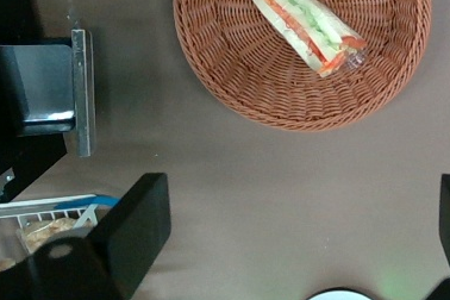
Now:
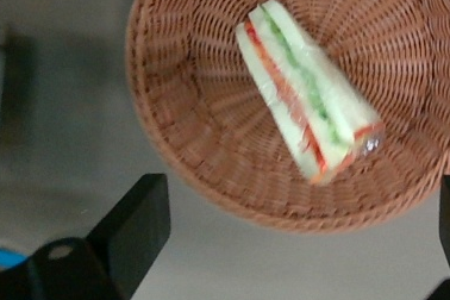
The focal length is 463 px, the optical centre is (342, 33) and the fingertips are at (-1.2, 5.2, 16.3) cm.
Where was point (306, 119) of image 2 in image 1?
[307, 35]
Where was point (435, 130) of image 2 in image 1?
[402, 39]
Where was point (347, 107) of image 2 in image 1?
[334, 23]
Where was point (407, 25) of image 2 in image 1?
out of view
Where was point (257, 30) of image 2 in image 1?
out of view
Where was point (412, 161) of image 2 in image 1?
[389, 63]
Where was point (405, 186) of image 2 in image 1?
[387, 81]
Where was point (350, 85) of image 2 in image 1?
[336, 15]
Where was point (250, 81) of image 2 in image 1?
[265, 27]
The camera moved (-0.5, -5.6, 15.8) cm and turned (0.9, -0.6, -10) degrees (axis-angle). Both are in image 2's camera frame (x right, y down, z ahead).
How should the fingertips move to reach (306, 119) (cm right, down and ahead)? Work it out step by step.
Match in image 1: (307, 35)
Lens distortion: small
Without the rotation = (307, 35) rotated by (-0.9, 0.6, 10) degrees = (311, 37)
Disparity in y = 37 - 119 = -82 px
Pixels from centre = 37 - 33 = 4 px
Depth = (focal length * move down - pixels from centre * move ahead) / disparity = (463 * (-5.6) - 4 * 15.8) / (-82) = (-2592.8 - 63.2) / (-82) = -2656 / (-82) = 32.4 cm
Right of the camera = (x - centre x) * depth / focal length = (306 - 342) * 32.4 / 463 = -2.5 cm
Down from the camera = (y - centre y) * depth / focal length = (119 - 33) * 32.4 / 463 = 6.0 cm
From the fingertips = (right, down, depth) - fingertips = (-2.5, 6.0, 32.4) - (-1.2, 5.2, 16.3) = (-1.3, 0.8, 16.1) cm
Between the fingers? no
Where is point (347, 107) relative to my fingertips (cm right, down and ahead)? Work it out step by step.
Match in image 1: (334, 23)
Lens distortion: small
Without the rotation = (334, 23) rotated by (-0.9, 0.6, 10) degrees = (340, 29)
Disparity in y = 29 - 107 = -78 px
Pixels from centre = 29 - 33 = -4 px
Depth = (focal length * move down - pixels from centre * move ahead) / disparity = (463 * (-5.6) - (-4) * 15.8) / (-78) = (-2592.8 - (-63.2)) / (-78) = -2529.6 / (-78) = 32.4 cm
Right of the camera = (x - centre x) * depth / focal length = (347 - 342) * 32.4 / 463 = 0.3 cm
Down from the camera = (y - centre y) * depth / focal length = (107 - 33) * 32.4 / 463 = 5.2 cm
From the fingertips = (right, down, depth) - fingertips = (0.3, 5.2, 32.4) - (-1.2, 5.2, 16.3) = (1.5, 0.0, 16.1) cm
Between the fingers? no
